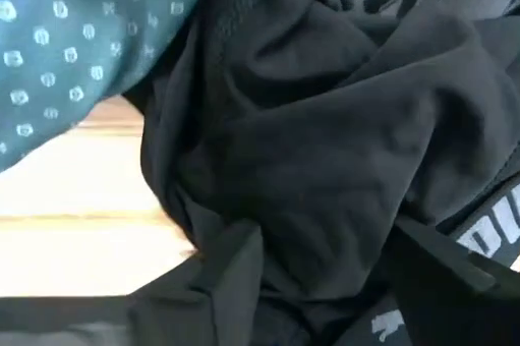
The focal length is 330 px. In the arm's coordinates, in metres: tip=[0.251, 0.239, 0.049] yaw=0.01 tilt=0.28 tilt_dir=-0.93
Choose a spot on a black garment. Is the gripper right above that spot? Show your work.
Black garment: at (350, 155)
Where the gripper would land: (328, 220)
Offset right in the image ~ 0.004 m
Offset up in the image ~ 0.026 m
Image right, in the arm's axes = (cos(yaw), sin(yaw)) = (cos(0.01), sin(0.01)) = (1.000, 0.010)
Image up, in the arm's axes = (-sin(yaw), cos(yaw)) = (-0.010, 1.000)
Move = offset right * image right + offset up * image up = 0.004 * (1.000, 0.010) + 0.026 * (-0.010, 1.000) = (0.004, 0.026) m
Target = tip + move = (0.251, 0.239) + (0.004, 0.026) = (0.255, 0.265) m
Length of the move = sqrt(0.004**2 + 0.026**2) = 0.026 m
Lined up (within 0.02 m)? 0.026 >= 0.02, so no
